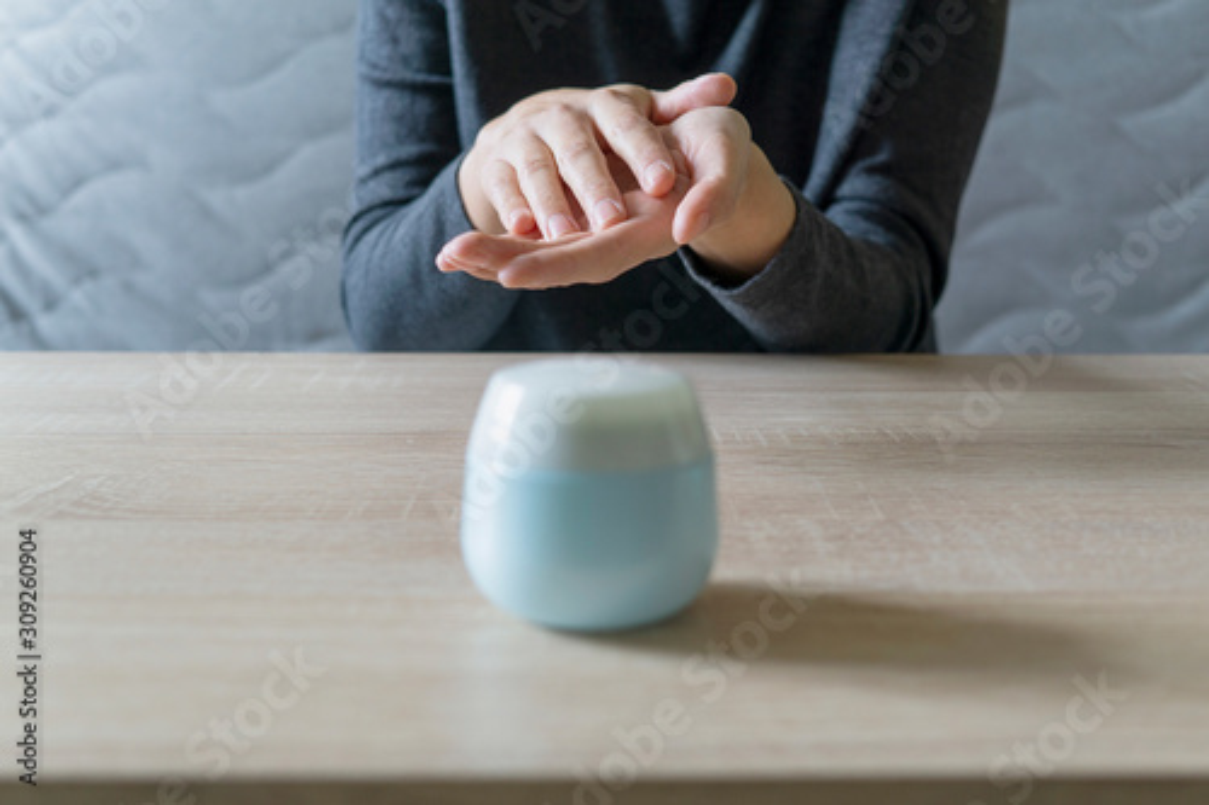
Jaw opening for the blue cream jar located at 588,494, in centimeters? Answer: approximately 6.9 centimeters
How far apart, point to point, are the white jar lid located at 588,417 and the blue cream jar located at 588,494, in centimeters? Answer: approximately 2.1 centimeters
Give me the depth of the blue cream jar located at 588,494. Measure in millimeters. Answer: approximately 448 millimeters
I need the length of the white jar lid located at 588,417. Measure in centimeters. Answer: approximately 6.2 centimeters
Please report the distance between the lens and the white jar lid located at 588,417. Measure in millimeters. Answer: approximately 448 millimeters
